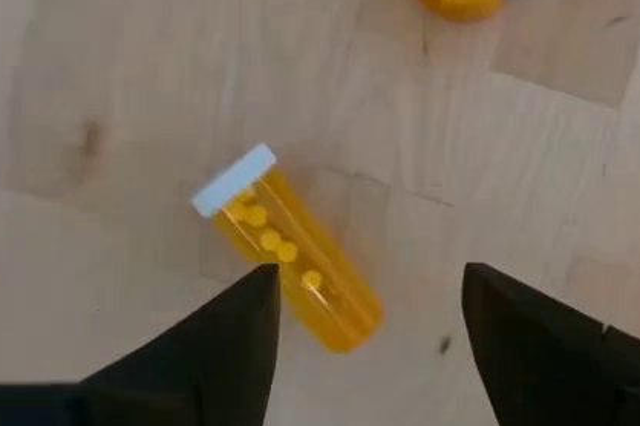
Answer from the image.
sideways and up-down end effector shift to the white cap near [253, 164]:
Left by 1.2 inches, up by 0.6 inches.
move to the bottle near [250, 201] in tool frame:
Left by 1.2 inches, up by 0.2 inches, forward by 1.4 inches.
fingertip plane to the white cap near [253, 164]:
1.6 inches.
